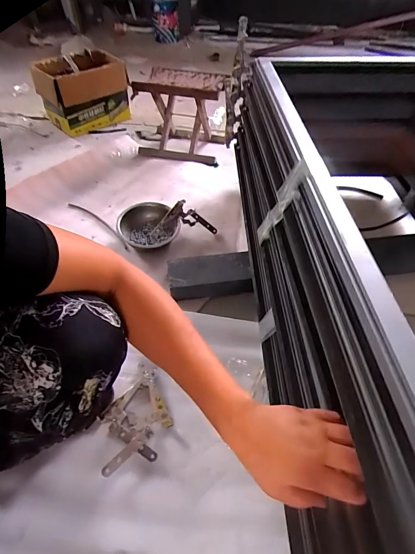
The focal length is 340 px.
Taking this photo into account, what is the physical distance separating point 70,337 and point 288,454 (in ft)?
0.787

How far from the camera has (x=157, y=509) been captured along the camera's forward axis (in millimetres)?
579

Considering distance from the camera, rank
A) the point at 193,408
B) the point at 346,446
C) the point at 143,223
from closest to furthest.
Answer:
the point at 346,446 < the point at 193,408 < the point at 143,223

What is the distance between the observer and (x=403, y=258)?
3.239 ft

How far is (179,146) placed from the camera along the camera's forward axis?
4.813 ft

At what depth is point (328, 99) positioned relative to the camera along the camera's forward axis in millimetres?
975

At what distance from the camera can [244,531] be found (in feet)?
1.810

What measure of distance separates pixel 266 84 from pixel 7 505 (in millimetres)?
997

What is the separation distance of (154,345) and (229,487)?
37.5cm

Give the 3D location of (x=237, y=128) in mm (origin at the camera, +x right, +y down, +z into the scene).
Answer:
(99, -488, 1120)

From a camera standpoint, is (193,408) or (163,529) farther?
(193,408)

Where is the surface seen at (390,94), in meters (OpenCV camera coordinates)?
(0.534, -0.532, 0.989)

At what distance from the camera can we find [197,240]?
1018 millimetres

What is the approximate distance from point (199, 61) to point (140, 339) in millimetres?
2677

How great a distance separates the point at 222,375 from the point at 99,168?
115.7 cm

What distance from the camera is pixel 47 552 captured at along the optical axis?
530 millimetres

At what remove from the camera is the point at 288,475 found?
1.109 feet

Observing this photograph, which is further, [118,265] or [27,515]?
[27,515]

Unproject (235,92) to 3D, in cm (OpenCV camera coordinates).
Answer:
(8.1, -54.7, 100.9)

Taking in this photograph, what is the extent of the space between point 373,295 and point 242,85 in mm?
833

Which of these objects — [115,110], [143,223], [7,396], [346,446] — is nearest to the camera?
[7,396]

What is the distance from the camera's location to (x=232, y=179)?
1289 millimetres

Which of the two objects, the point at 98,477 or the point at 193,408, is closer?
the point at 98,477
